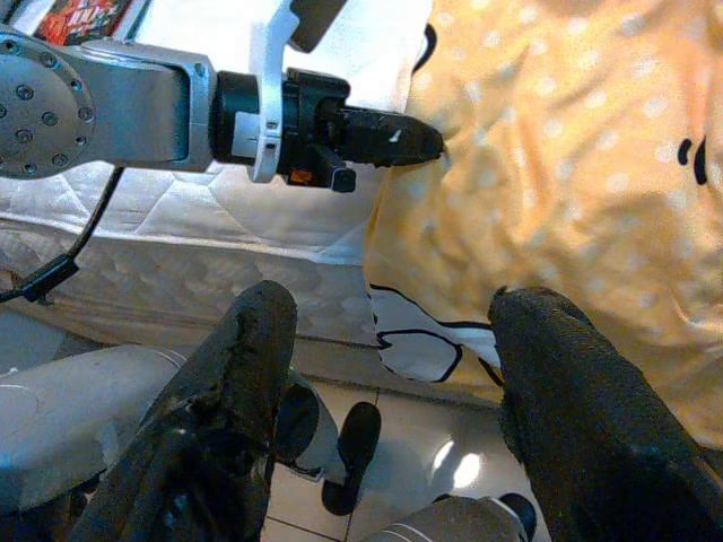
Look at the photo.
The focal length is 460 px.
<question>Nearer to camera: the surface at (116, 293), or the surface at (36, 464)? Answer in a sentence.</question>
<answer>The surface at (36, 464) is nearer the lens.</answer>
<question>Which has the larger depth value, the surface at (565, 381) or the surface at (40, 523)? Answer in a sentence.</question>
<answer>The surface at (40, 523) lies farther out.</answer>
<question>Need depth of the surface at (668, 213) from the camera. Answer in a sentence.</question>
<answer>The surface at (668, 213) sits about 247 mm away.</answer>
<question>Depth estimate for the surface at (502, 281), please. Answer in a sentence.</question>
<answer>I'd say 316 mm.</answer>
